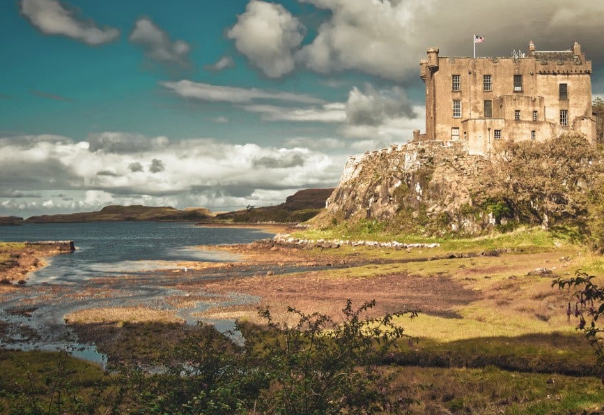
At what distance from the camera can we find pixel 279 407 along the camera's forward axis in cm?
1212

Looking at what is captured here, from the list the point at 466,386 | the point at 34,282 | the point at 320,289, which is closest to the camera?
the point at 466,386

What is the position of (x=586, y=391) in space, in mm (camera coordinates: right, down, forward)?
(10525, 6793, 18436)

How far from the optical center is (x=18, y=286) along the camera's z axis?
58597 millimetres

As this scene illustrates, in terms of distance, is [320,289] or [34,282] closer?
[320,289]

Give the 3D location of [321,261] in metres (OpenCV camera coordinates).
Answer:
(2.92, 8.19, 74.21)

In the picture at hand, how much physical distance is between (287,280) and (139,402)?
43272 millimetres

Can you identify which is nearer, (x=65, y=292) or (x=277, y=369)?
(x=277, y=369)

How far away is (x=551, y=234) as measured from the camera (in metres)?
70.8

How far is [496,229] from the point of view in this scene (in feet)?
253

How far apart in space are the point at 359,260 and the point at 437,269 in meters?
18.1

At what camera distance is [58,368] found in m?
21.1

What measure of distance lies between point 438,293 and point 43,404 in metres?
34.9

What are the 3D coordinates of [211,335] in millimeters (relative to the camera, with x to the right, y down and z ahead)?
(-3326, 4674, 18070)

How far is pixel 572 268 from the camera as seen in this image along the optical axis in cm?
4202

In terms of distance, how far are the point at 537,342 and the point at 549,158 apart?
56.0 metres

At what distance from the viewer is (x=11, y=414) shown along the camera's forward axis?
10.3 meters

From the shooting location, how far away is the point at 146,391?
1304cm

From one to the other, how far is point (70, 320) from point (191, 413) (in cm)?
3047

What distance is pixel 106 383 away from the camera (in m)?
14.4

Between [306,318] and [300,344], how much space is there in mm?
1946

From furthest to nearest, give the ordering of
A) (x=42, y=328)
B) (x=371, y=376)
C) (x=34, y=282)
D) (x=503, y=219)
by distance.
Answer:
(x=503, y=219) → (x=34, y=282) → (x=42, y=328) → (x=371, y=376)

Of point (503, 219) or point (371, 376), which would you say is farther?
point (503, 219)
